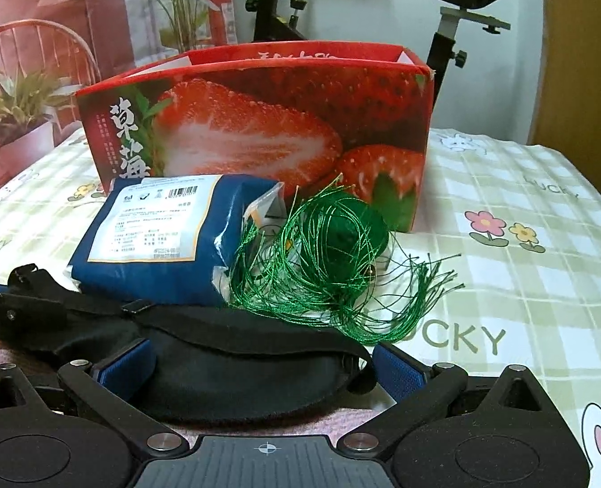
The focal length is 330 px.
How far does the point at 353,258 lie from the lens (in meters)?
0.185

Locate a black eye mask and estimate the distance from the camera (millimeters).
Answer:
(243,369), 133 millimeters

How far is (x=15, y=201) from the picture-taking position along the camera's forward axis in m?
0.354

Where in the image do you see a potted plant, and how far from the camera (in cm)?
[15,119], 45.1 cm

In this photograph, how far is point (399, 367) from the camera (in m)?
0.107

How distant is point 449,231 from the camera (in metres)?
0.262

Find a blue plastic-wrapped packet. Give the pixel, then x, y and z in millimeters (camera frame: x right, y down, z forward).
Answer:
(172, 230), at (-81, -9, 203)

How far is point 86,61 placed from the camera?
1.805 feet

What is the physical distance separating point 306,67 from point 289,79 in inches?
0.59

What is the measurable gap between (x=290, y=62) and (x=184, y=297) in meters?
0.165

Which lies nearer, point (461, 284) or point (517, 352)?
point (517, 352)

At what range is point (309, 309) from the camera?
0.654 feet

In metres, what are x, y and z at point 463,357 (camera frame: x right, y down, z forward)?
(0.095, 0.062, 0.166)

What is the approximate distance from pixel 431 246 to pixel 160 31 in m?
0.848

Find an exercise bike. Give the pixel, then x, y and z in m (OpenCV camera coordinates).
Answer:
(449, 20), at (0.431, -0.621, 0.709)

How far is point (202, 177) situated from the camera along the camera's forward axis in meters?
0.233

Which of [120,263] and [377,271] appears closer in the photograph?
[120,263]

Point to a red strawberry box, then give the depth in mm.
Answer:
[261,132], 234 mm

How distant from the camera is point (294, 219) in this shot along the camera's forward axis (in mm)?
211

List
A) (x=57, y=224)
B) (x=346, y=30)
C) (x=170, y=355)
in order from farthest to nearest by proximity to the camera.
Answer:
(x=346, y=30) → (x=57, y=224) → (x=170, y=355)

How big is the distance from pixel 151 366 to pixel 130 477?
8.7 cm

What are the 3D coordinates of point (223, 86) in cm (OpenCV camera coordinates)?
(-5.2, -11.3, 21.7)
